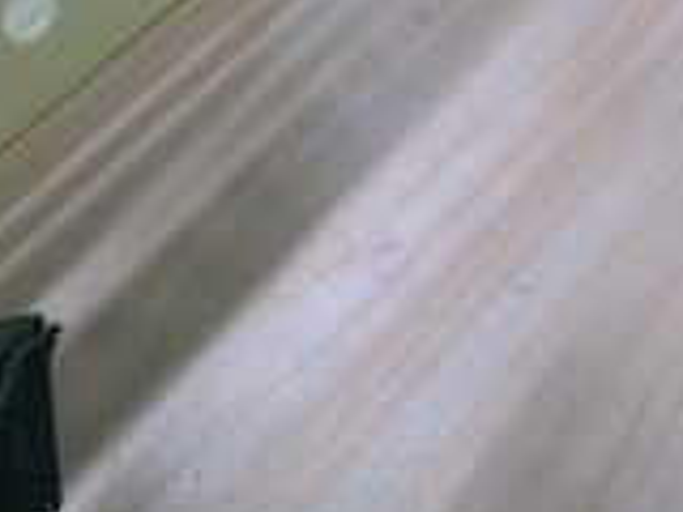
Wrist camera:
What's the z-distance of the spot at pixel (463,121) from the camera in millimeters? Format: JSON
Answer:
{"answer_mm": 147}
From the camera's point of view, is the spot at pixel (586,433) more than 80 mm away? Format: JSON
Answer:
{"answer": true}
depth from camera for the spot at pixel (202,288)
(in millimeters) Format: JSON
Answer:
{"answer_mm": 130}
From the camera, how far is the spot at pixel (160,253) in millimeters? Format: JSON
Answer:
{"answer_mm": 132}
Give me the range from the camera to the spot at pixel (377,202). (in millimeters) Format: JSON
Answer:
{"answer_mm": 138}
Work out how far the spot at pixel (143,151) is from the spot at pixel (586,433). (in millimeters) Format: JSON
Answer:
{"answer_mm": 76}
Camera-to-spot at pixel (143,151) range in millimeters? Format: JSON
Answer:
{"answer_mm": 141}
